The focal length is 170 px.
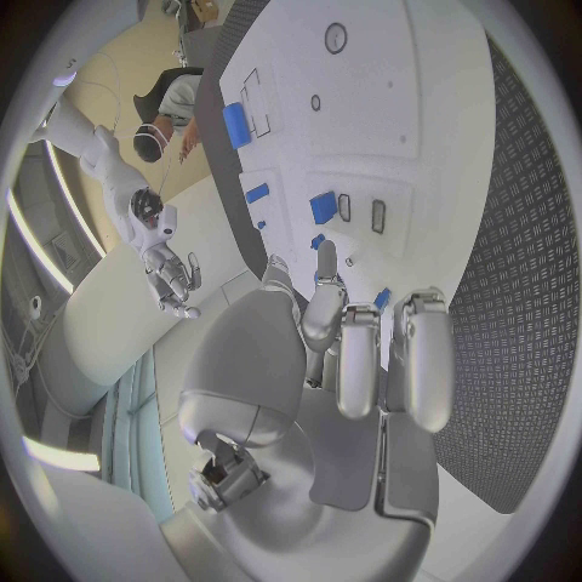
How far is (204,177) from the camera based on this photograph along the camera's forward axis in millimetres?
1156

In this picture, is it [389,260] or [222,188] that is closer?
[389,260]

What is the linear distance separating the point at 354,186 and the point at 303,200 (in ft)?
0.279

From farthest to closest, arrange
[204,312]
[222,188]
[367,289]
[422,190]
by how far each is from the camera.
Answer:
[204,312]
[222,188]
[367,289]
[422,190]

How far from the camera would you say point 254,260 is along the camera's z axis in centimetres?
57.5

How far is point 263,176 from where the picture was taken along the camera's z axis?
9.02 inches

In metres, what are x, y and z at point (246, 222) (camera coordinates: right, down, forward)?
(-0.135, -0.164, 0.448)

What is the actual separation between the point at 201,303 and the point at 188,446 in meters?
1.067

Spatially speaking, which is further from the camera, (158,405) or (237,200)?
(158,405)

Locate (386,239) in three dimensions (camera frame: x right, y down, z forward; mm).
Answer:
(79, -37, 125)

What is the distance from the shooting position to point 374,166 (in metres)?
0.105

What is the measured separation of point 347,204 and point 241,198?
1.123 ft

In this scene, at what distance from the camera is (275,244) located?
319 millimetres

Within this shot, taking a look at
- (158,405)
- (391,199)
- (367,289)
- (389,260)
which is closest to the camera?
(391,199)

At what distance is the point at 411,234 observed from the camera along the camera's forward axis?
107 millimetres

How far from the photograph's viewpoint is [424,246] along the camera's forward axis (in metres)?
0.101

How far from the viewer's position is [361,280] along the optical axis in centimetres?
18.4

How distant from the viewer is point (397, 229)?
0.370 feet

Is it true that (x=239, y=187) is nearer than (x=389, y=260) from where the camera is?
No

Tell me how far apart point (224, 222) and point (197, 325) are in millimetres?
807

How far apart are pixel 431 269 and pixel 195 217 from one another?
1575 millimetres

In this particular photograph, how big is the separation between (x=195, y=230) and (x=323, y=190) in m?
1.474

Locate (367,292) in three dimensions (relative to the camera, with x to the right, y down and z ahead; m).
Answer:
(0.089, -0.001, 0.185)
